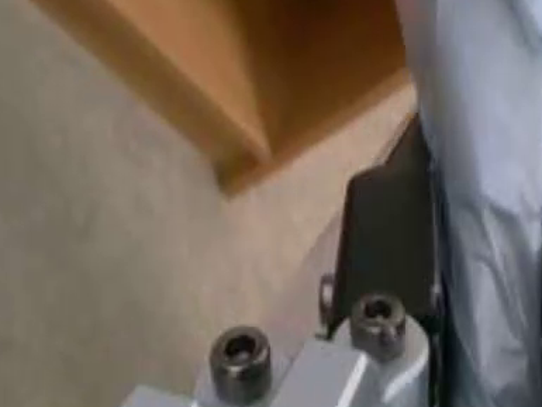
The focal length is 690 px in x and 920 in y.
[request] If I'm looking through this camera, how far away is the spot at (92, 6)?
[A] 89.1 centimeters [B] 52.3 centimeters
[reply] B
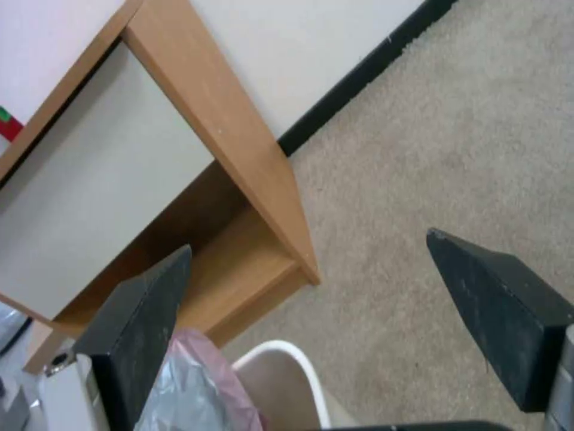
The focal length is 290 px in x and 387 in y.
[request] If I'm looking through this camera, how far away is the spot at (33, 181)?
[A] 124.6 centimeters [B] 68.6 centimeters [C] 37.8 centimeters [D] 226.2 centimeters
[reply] C
